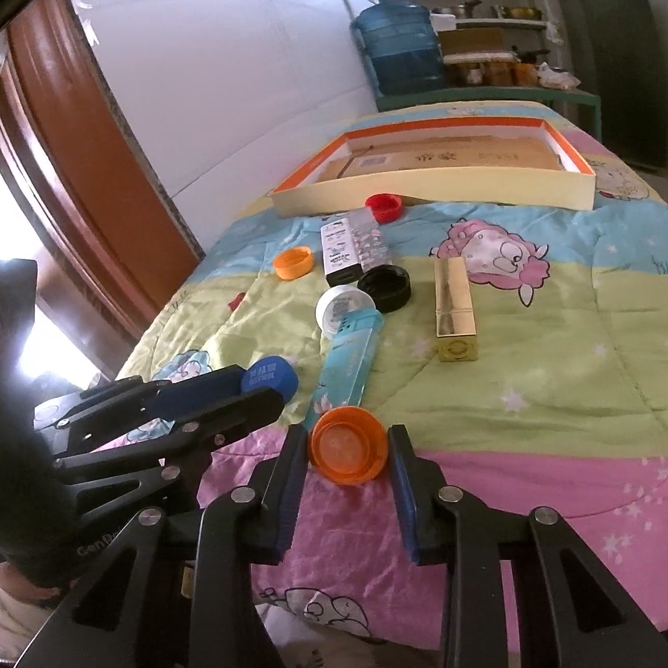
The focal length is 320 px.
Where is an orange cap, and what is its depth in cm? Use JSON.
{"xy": [348, 441], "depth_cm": 11.1}
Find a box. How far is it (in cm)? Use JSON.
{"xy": [457, 344], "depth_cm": 13.5}
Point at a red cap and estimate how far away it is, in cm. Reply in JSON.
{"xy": [385, 205], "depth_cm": 25.0}
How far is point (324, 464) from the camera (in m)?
0.108
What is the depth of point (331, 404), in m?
0.135
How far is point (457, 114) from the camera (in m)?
0.480
